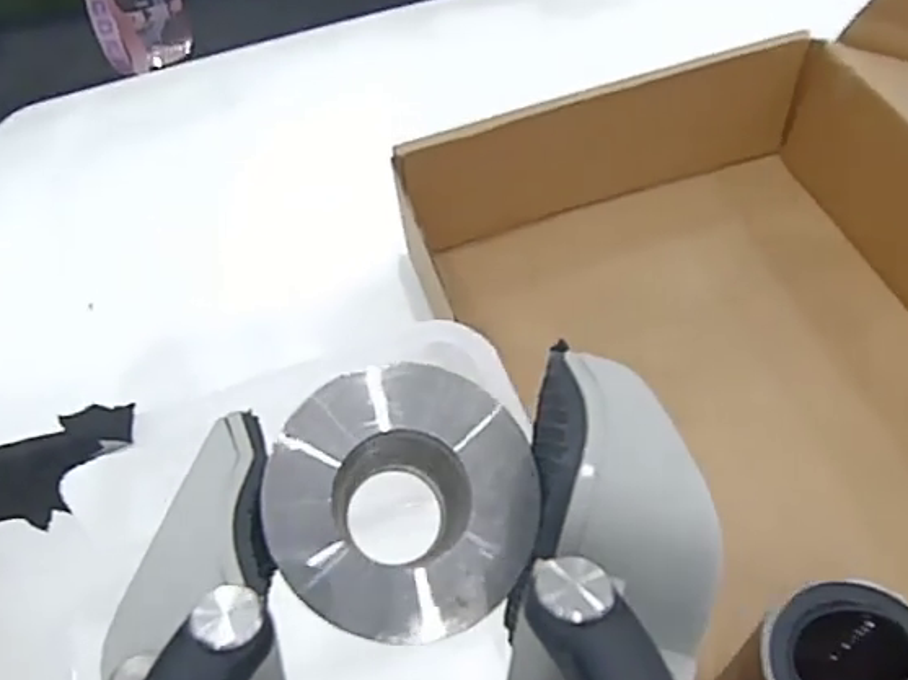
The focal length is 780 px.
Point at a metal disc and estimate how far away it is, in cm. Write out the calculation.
Position in the image: (413, 416)
Endpoints: (380, 367), (421, 642)
Span in pixels = √((421 − 380)² + (642 − 367)²) = 278 px
Physical span ≈ 4.0 cm
Distance = focal length × physical span / span in pixels = 780 × 4.0 / 278 = 11.2 cm
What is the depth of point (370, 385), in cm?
11.7
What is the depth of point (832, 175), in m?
0.371
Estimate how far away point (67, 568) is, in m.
0.322
